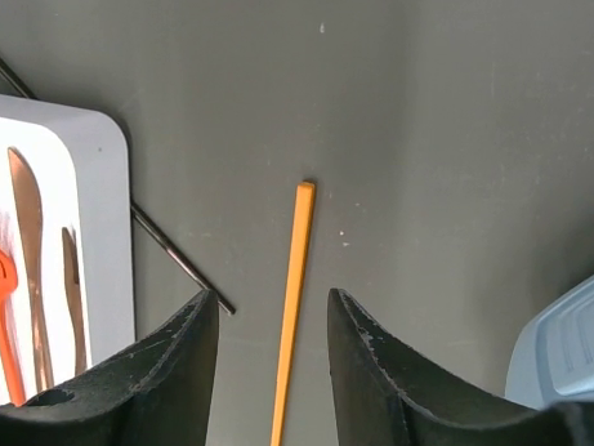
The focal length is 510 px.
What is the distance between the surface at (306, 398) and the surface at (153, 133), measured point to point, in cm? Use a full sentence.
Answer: The distance of the surface at (306, 398) from the surface at (153, 133) is about 14.9 centimeters.
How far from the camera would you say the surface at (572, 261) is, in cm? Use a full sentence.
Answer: The distance from the camera to the surface at (572, 261) is 19.6 centimeters.
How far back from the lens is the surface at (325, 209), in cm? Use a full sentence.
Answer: The camera sees the surface at (325, 209) at a depth of 21.7 centimeters.
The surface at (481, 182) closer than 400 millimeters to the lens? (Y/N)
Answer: Y
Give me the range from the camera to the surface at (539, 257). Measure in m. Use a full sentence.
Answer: From the viewpoint of this photo, the surface at (539, 257) is 0.199 meters away.
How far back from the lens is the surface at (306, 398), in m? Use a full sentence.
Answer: Relative to the camera, the surface at (306, 398) sits at a depth of 0.253 meters.
